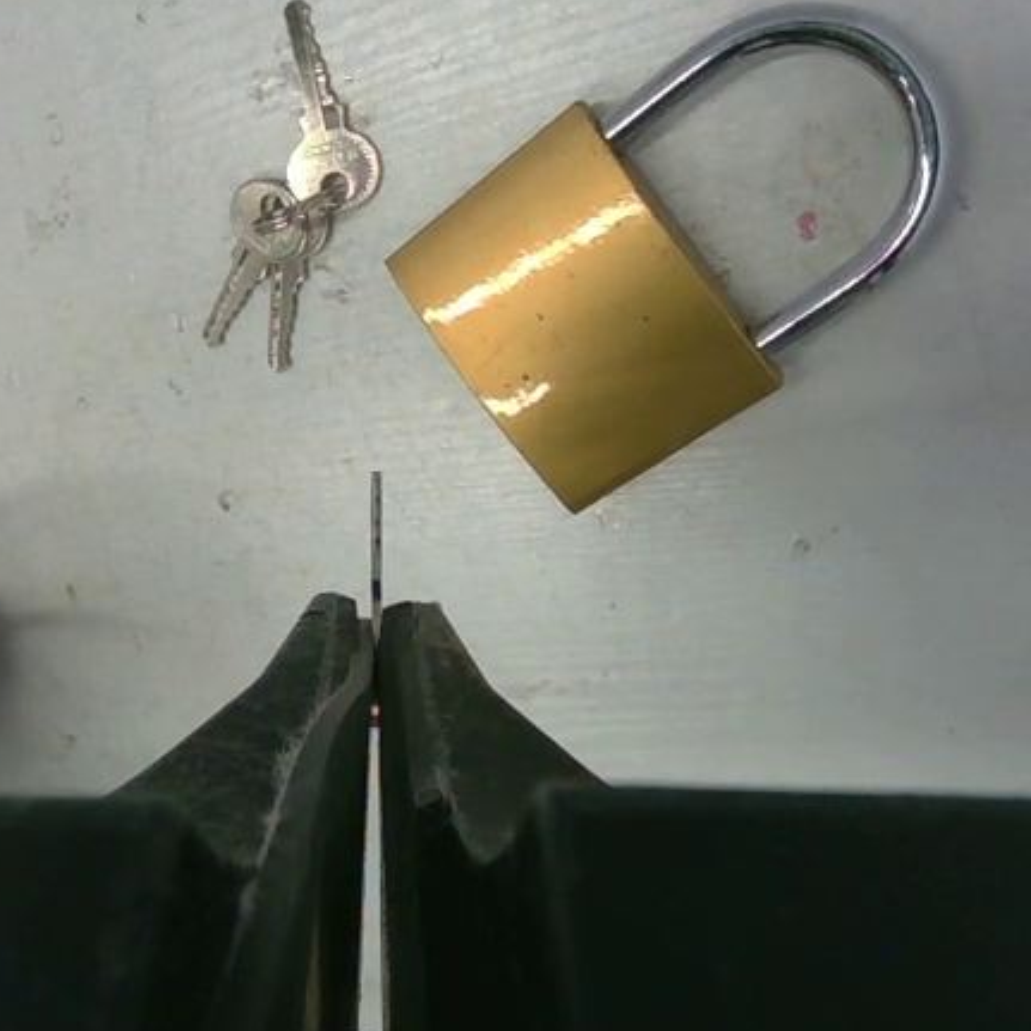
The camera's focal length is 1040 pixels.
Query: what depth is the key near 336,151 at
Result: 22.2 cm.
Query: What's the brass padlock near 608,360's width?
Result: 5.6 cm.
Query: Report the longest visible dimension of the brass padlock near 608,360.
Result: 9.8 cm.
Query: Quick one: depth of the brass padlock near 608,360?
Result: 20.2 cm.
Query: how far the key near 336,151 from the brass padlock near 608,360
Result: 7.4 cm.
